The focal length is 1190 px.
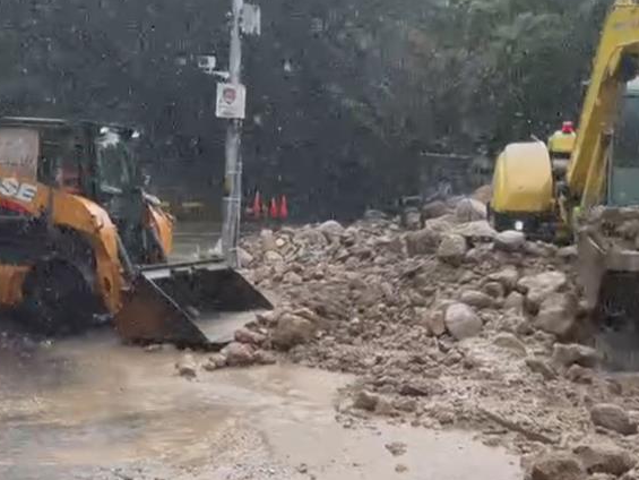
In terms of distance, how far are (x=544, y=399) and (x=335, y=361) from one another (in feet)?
6.98

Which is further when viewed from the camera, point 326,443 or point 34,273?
point 34,273

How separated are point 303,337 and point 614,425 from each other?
11.7 feet

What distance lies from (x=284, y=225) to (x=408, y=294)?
15361mm

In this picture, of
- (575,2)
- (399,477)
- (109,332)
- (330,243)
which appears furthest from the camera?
(575,2)

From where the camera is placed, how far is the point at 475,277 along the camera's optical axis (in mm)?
11474

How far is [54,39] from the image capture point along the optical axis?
87.2ft

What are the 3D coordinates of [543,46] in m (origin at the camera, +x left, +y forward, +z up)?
(-4.76, 25.03, 4.11)

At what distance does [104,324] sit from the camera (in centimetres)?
1200

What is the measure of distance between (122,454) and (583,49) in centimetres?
1947

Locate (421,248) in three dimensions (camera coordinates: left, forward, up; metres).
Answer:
(-1.09, 12.69, -0.09)

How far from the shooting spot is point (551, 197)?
1241 cm

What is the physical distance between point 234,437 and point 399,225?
10.6 meters

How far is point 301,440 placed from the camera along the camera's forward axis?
24.7 ft

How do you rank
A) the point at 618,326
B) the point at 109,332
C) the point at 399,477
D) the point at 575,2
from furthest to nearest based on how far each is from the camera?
the point at 575,2 → the point at 109,332 → the point at 618,326 → the point at 399,477

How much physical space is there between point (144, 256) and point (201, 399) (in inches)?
170

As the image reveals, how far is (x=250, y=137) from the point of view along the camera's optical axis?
95.7 feet

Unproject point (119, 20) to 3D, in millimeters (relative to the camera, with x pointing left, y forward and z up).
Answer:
(4442, 26893, 4876)

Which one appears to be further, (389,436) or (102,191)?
(102,191)

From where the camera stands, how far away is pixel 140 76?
27437 mm

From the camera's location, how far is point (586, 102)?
36.6 feet

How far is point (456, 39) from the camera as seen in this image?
93.9 feet

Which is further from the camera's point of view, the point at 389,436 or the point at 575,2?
the point at 575,2
